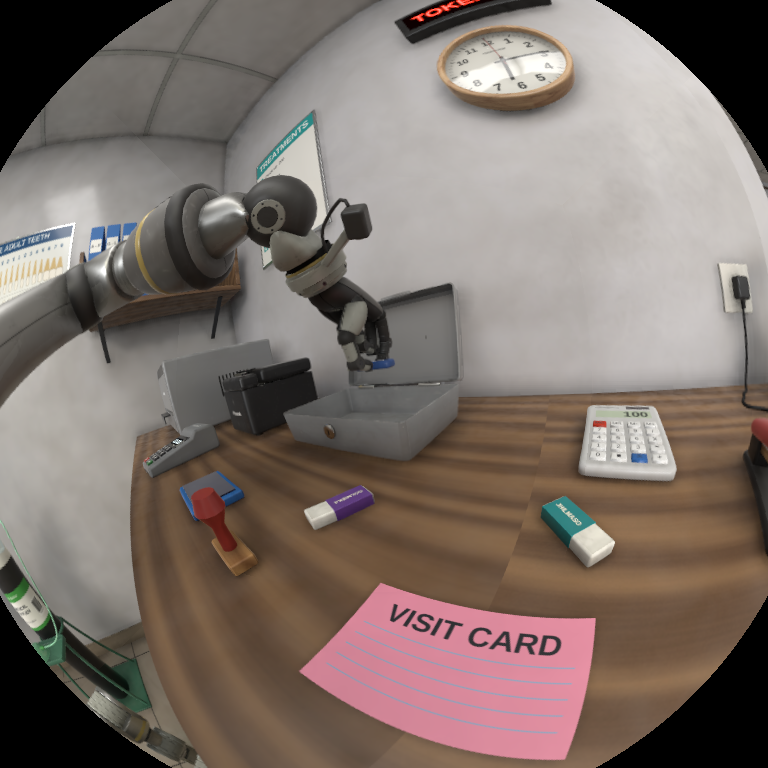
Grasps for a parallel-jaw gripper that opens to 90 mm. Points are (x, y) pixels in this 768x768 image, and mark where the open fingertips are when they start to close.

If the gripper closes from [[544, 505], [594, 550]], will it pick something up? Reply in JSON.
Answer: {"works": false, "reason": "finger_hits_object"}

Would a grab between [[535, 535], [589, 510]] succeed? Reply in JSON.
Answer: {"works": true}

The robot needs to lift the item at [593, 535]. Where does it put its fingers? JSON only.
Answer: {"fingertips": [[548, 546], [597, 520]]}

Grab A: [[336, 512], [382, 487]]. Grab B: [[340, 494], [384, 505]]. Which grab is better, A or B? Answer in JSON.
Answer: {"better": "B", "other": "finger_hits_object"}

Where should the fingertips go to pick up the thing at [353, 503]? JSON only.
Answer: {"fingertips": [[301, 528], [379, 494]]}

